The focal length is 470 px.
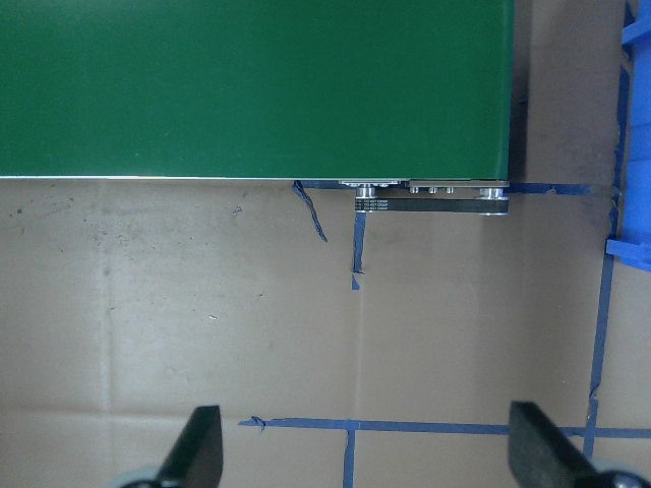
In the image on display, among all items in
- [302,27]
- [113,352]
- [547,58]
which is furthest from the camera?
[113,352]

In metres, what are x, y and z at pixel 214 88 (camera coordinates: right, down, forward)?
(-0.090, -0.123, 0.374)

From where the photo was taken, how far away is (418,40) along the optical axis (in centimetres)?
36.6

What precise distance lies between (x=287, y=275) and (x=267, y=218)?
58 mm

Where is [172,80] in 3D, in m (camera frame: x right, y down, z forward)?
(-0.123, -0.129, 0.374)

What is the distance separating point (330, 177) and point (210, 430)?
0.269 metres

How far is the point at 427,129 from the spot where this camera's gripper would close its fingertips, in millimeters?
267

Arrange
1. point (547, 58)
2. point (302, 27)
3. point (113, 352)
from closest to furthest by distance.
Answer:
point (302, 27), point (547, 58), point (113, 352)

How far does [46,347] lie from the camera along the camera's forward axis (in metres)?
0.472

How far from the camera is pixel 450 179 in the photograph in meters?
0.374

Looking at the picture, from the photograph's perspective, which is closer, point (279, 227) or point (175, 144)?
point (175, 144)

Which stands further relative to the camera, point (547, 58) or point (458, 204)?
point (547, 58)

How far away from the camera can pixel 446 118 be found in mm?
371

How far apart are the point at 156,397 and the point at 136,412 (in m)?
0.026

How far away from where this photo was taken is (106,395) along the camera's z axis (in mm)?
477

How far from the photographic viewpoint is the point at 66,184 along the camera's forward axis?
0.453 meters

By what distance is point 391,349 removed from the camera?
18.31 inches

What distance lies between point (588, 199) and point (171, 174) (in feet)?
1.234

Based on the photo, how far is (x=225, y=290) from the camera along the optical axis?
0.462 meters

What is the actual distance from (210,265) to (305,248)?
95 millimetres

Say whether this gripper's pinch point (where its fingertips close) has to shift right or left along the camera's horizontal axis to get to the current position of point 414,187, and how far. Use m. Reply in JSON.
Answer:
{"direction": "right", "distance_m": 0.057}

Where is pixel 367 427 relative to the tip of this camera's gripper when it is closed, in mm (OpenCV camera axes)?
(28, 126, 314)

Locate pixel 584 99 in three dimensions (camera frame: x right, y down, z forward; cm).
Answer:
(23.6, -13.3, 43.4)

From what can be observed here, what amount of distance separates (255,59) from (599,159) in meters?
0.324

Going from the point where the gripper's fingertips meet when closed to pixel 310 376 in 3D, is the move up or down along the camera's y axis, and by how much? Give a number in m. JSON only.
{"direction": "down", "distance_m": 0.074}

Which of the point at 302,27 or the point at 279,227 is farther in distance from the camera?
the point at 279,227

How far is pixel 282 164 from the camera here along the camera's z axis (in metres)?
0.377
